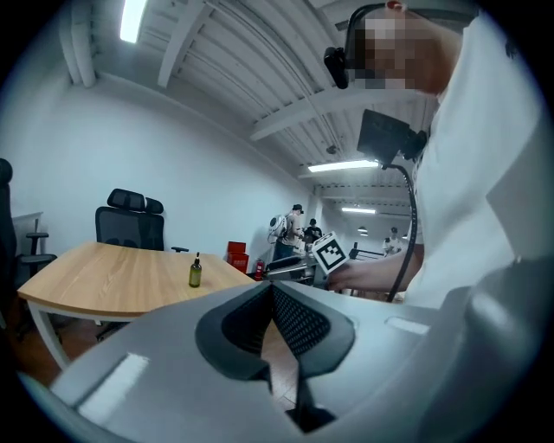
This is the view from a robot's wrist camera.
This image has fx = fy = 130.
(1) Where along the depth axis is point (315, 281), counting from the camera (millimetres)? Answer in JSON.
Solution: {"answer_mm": 266}
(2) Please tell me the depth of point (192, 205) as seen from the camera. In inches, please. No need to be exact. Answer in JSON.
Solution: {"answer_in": 53}
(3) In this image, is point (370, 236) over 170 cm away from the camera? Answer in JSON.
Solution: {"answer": true}
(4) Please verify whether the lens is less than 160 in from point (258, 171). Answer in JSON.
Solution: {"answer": true}
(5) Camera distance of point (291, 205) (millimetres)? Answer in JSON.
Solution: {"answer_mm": 2670}
